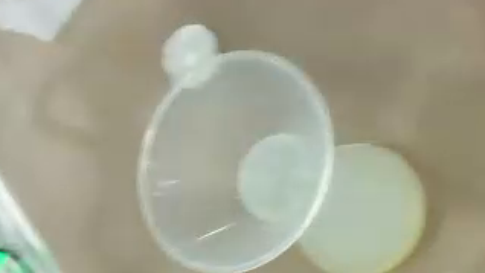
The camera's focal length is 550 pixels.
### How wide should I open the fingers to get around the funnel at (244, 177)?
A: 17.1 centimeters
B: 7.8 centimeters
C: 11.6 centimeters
B

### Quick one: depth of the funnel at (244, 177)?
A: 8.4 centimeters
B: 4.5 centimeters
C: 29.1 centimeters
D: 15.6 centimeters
C

